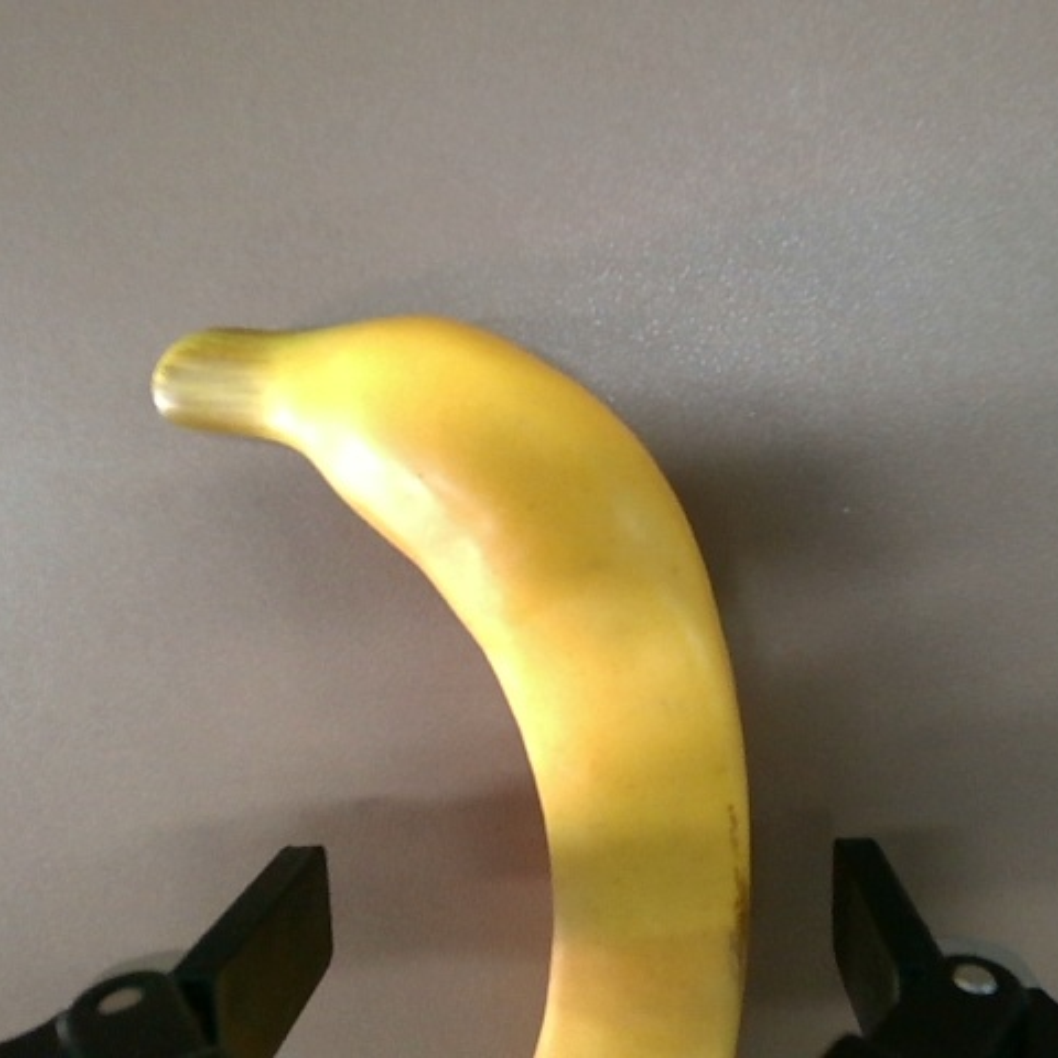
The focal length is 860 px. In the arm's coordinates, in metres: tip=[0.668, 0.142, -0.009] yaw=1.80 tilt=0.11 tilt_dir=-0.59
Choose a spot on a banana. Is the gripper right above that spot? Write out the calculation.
Banana: at (589, 706)
Where the gripper would land: (585, 861)
Offset right in the picture ≈ 0.006 m
Offset up in the picture ≈ 0.045 m
Picture right, in the arm's axes = (cos(yaw), sin(yaw)) = (cos(1.80), sin(1.80)) = (-0.227, 0.974)
Picture up, in the arm's axes = (-sin(yaw), cos(yaw)) = (-0.974, -0.227)
Move = offset right * picture right + offset up * picture up = 0.006 * (-0.227, 0.974) + 0.045 * (-0.974, -0.227) = (-0.045, -0.004) m
New position = tip + move = (0.668, 0.142) + (-0.045, -0.004) = (0.623, 0.138) m
Distance to move = sqrt((-0.045)^2 + (-0.004)^2) = 0.045 m
Lined up (within 0.02 m)? 0.045 >= 0.02, so no
